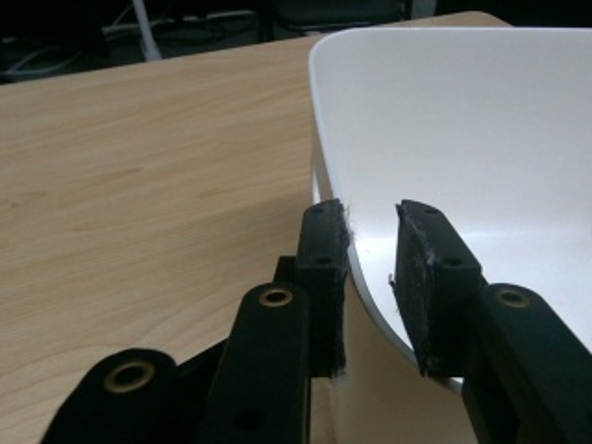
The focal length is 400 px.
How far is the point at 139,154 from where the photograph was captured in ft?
1.208

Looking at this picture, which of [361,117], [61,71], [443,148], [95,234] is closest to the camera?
[361,117]

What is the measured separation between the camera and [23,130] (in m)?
0.396

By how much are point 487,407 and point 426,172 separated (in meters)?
0.220

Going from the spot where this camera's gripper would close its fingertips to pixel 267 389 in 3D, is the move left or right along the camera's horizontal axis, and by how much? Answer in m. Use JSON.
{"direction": "left", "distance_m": 0.024}

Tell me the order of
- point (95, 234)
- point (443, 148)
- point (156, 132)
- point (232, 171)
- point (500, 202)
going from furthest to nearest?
point (156, 132) → point (232, 171) → point (95, 234) → point (500, 202) → point (443, 148)

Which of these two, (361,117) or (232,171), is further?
(232,171)

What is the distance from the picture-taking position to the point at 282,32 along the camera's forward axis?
1.194 meters

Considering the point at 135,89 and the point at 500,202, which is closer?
the point at 500,202

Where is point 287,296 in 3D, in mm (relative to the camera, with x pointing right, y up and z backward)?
(-1, -13, -72)

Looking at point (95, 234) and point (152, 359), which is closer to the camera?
point (152, 359)

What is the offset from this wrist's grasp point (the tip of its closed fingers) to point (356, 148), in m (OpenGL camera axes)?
(0.017, 0.052, -0.132)

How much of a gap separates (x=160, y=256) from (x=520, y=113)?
0.257 m

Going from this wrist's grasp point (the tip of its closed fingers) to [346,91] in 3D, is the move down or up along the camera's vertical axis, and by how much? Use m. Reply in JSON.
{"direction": "up", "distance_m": 0.079}

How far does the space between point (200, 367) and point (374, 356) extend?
0.041 metres

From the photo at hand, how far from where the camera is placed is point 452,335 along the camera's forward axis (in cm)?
7.5

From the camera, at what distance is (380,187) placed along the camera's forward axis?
0.880ft

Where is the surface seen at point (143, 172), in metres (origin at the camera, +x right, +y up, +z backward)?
(-0.127, 0.041, -0.351)

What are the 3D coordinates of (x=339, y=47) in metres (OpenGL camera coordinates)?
(0.022, 0.087, -0.199)

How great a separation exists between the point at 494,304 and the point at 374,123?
186 mm

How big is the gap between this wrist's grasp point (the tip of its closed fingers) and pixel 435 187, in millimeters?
183

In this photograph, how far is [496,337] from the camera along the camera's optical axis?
60 millimetres

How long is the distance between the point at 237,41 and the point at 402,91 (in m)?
1.941

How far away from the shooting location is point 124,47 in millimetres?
1907

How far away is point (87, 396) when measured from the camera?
57mm

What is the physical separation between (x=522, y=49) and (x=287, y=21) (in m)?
0.981

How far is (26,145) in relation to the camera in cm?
38.0
